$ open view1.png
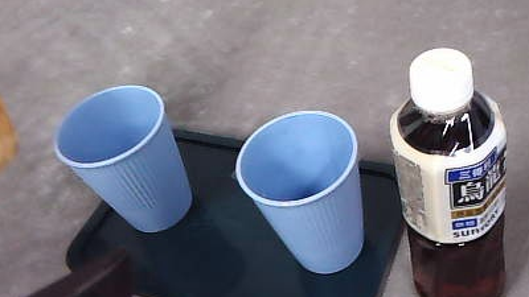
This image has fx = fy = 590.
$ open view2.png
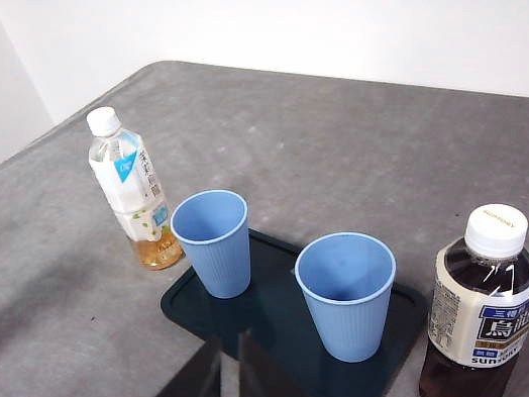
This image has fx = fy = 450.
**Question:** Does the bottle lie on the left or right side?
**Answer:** left

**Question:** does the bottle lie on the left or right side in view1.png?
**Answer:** right

